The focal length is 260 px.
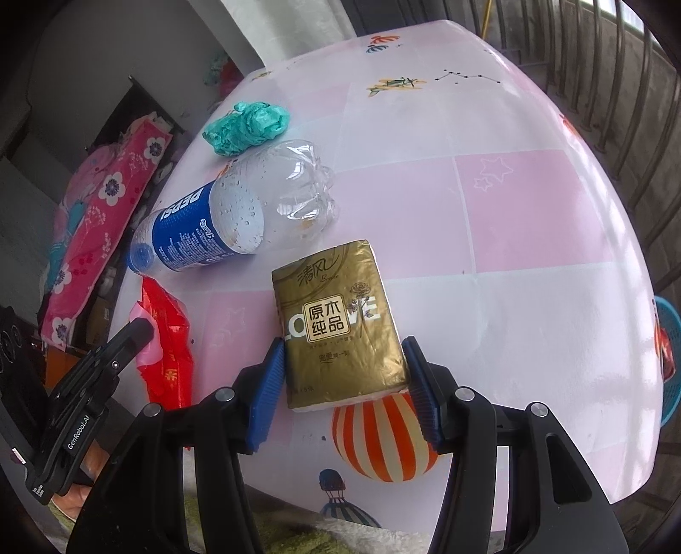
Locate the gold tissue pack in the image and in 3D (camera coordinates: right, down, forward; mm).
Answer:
[341,320], at (-3, 15, 112)

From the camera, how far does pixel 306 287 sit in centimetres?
12.2

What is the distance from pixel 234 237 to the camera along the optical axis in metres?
0.154

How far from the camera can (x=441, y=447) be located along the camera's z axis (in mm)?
65

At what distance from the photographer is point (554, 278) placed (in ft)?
0.382

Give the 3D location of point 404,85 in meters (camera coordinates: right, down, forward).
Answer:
(0.063, -0.226, 0.232)

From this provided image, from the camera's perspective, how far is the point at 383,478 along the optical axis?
0.112m

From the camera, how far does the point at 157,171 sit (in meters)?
1.836

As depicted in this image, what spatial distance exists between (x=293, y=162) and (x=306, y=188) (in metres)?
0.018

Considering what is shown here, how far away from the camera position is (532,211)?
0.442 ft

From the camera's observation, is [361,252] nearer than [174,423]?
No

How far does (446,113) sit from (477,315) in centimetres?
18.4

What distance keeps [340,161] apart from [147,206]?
2.523 m

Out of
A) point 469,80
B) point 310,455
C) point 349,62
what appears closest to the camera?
point 310,455

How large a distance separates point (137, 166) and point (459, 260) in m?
2.611

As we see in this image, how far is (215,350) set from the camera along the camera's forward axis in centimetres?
18.0

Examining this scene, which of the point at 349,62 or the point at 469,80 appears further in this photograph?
the point at 349,62

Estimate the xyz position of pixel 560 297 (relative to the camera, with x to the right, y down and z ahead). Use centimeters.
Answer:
(11.6, 0.6, 11.1)
